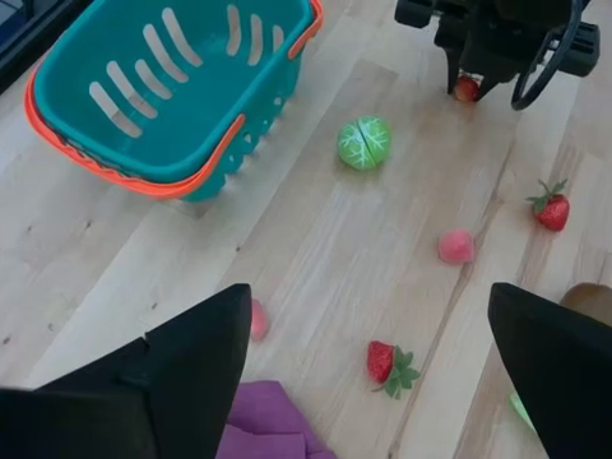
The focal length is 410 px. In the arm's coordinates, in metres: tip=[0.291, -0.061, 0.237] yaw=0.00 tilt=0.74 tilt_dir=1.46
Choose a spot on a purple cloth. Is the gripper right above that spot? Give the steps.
Purple cloth: pixel (267, 432)
Where the gripper would land: (321, 369)
Error right in the image ≈ -0.040 m
Error up in the image ≈ -0.046 m
Image right, in the arm's axes = (cos(yaw), sin(yaw)) = (cos(0.00), sin(0.00)) = (1.000, 0.000)
Image up, in the arm's axes = (-sin(yaw), cos(yaw)) = (0.000, 1.000)
Move = error right × image right + error up × image up = -0.040 × (1.000, 0.000) + (-0.046) × (0.000, 1.000) = (-0.040, -0.046) m
Goal = tip + move = (0.291, -0.061) + (-0.040, -0.046) = (0.251, -0.107) m
Distance to move = √((-0.040)² + (-0.046)²) = 0.061 m
Lined up (within 0.02 m)? 0.061 ≥ 0.02, so no
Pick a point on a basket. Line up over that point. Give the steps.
Basket: pixel (162, 83)
Where the gripper would land: (321, 369)
Error right in the image ≈ -0.170 m
Error up in the image ≈ 0.281 m
Image right, in the arm's axes = (cos(yaw), sin(yaw)) = (cos(0.00), sin(0.00)) = (1.000, 0.000)
Image up, in the arm's axes = (-sin(yaw), cos(yaw)) = (0.000, 1.000)
Move = error right × image right + error up × image up = -0.170 × (1.000, 0.000) + 0.281 × (0.000, 1.000) = (-0.170, 0.281) m
Goal = tip + move = (0.291, -0.061) + (-0.170, 0.281) = (0.121, 0.220) m
Distance to move = √((-0.170)² + 0.281²) = 0.328 m
Lined up to begin with (within 0.02 m)? 0.328 ≥ 0.02, so no
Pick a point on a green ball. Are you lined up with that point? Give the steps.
Green ball: pixel (364, 142)
Where the gripper would land: (321, 369)
Error right in the image ≈ 0.033 m
Error up in the image ≈ 0.195 m
Image right, in the arm's axes = (cos(yaw), sin(yaw)) = (cos(0.00), sin(0.00)) = (1.000, 0.000)
Image up, in the arm's axes = (-sin(yaw), cos(yaw)) = (0.000, 1.000)
Move = error right × image right + error up × image up = 0.033 × (1.000, 0.000) + 0.195 × (0.000, 1.000) = (0.033, 0.195) m
Goal = tip + move = (0.291, -0.061) + (0.033, 0.195) = (0.324, 0.134) m
Distance to move = √(0.033² + 0.195²) = 0.198 m
Lined up (within 0.02 m)? 0.198 ≥ 0.02, so no
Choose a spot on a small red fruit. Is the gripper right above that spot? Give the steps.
Small red fruit: pixel (551, 204)
Where the gripper would land: (321, 369)
Error right in the image ≈ 0.208 m
Error up in the image ≈ 0.144 m
Image right, in the arm's axes = (cos(yaw), sin(yaw)) = (cos(0.00), sin(0.00)) = (1.000, 0.000)
Image up, in the arm's axes = (-sin(yaw), cos(yaw)) = (0.000, 1.000)
Move = error right × image right + error up × image up = 0.208 × (1.000, 0.000) + 0.144 × (0.000, 1.000) = (0.208, 0.144) m
Goal = tip + move = (0.291, -0.061) + (0.208, 0.144) = (0.499, 0.083) m
Distance to move = √(0.208² + 0.144²) = 0.253 m
Lined up (within 0.02 m)? 0.253 ≥ 0.02, so no
